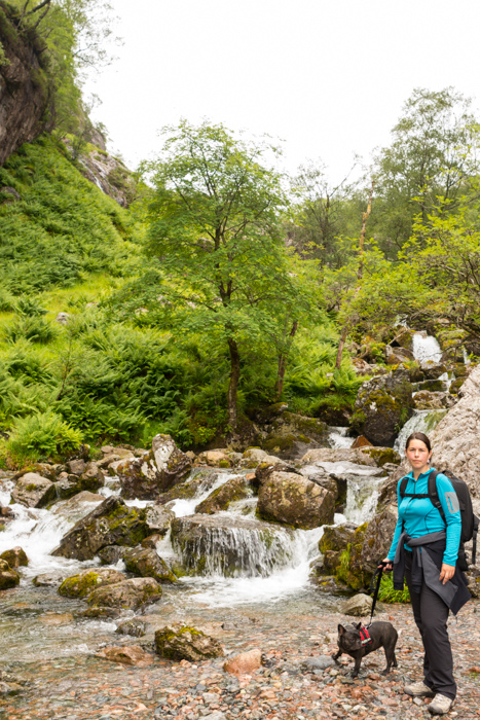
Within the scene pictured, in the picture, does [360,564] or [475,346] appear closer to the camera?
[360,564]

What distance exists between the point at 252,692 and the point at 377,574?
1.41 metres

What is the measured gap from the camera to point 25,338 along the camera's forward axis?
1830cm

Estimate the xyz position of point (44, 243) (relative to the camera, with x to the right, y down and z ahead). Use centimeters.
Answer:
(-1132, -676, 2597)

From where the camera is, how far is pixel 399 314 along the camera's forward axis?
454 inches

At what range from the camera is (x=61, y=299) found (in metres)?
22.7

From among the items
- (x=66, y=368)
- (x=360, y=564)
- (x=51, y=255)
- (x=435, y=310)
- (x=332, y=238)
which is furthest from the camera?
(x=332, y=238)

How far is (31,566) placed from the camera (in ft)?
26.3

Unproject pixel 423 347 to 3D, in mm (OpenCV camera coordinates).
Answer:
(9520, -665, 23172)

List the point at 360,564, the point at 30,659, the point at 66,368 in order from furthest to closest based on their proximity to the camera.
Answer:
the point at 66,368
the point at 360,564
the point at 30,659

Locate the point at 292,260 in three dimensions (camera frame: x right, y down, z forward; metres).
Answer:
(1.94, -3.67, 16.56)

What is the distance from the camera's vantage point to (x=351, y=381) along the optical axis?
57.2 feet

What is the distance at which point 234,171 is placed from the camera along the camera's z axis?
1351 centimetres

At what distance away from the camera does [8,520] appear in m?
9.51

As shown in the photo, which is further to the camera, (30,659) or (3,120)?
(3,120)

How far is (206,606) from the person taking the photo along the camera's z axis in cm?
639

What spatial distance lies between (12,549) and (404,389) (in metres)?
12.3

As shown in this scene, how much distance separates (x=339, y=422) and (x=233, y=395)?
419cm

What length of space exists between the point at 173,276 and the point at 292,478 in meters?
7.79

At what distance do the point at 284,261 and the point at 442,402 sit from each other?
24.4ft

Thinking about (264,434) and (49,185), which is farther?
(49,185)

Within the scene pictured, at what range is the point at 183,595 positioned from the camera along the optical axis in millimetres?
6863

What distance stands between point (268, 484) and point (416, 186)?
29.0m
